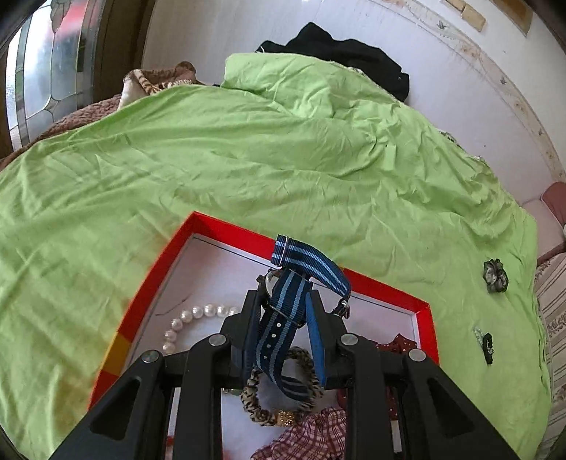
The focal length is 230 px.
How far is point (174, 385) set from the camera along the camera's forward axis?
6.0 centimetres

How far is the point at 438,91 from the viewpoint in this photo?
1.677ft

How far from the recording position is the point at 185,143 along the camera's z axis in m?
0.279

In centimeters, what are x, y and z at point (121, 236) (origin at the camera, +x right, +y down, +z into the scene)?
(-13.5, 0.4, 15.4)

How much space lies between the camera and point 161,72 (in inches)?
15.50

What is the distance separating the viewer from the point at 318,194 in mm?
310

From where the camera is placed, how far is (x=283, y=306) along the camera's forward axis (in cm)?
11.2

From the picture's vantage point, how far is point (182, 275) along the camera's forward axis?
0.519 feet

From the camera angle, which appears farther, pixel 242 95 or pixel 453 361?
pixel 242 95

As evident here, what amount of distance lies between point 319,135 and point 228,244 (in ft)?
0.843

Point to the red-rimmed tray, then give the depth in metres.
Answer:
(227, 226), 0.183 metres

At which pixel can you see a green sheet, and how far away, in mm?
(249, 148), 309 mm

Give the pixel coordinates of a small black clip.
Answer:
(487, 347)

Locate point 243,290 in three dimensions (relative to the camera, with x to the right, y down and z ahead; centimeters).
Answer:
(-3.1, 4.7, 17.1)

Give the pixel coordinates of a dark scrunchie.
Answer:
(496, 276)

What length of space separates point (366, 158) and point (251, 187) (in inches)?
10.13

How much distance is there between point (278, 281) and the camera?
0.125 meters

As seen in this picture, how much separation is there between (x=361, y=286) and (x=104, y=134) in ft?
1.265

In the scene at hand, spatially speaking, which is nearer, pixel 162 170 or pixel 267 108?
pixel 162 170

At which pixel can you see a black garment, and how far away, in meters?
[344,56], 0.420 meters

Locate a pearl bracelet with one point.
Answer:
(187,318)

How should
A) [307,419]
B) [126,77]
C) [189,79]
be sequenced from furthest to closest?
[189,79]
[126,77]
[307,419]

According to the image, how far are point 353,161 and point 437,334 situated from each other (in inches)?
12.52
